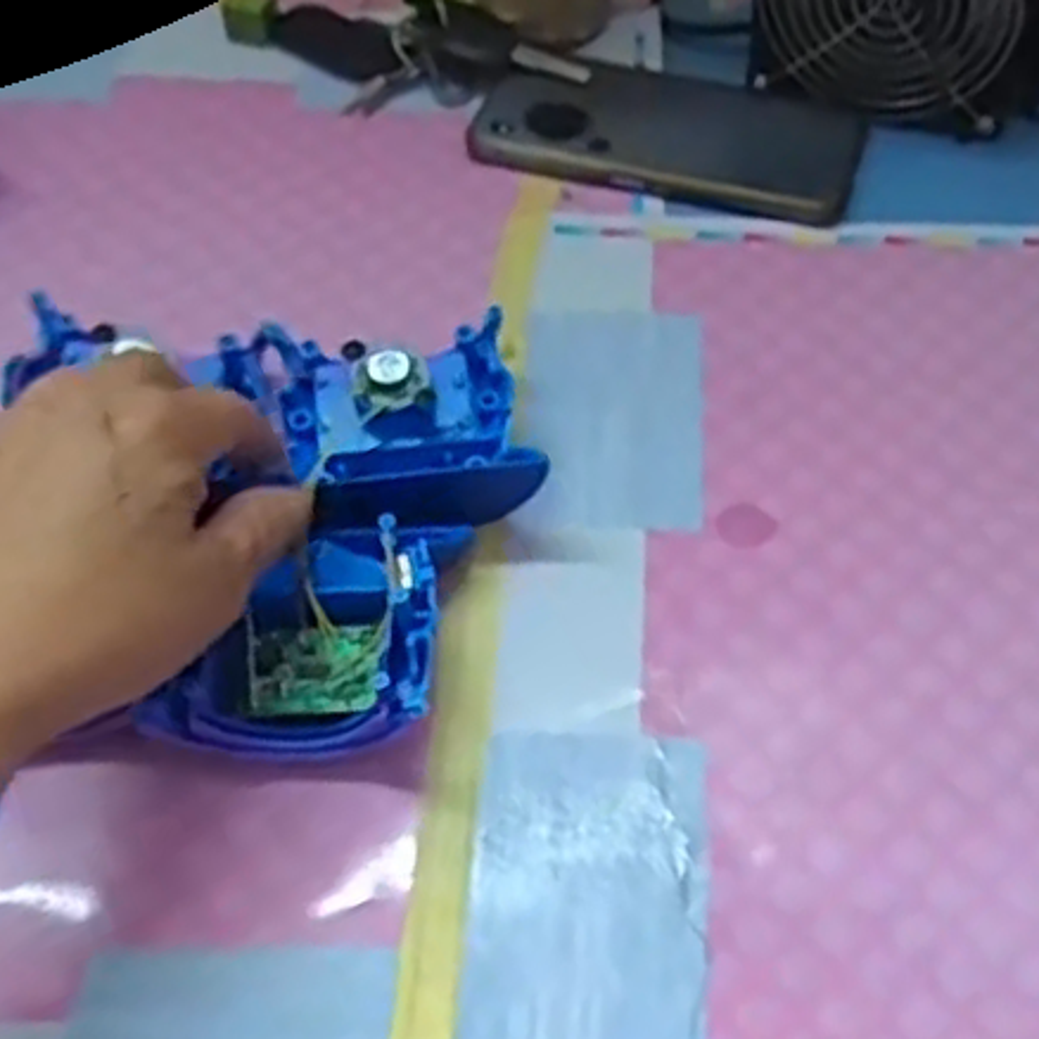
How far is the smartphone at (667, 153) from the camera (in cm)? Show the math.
Edge pixels: (483, 97), (858, 169)
Physical span across the line of sight ≈ 17.3 cm
Span in the image = √((858 − 483)² + (169 − 97)²) = 382 px
Focal length ≈ 1340 px
Distance from the camera = focal length × physical span ÷ span in the image = 1340 × 17.3 ÷ 382 = 60.7 cm
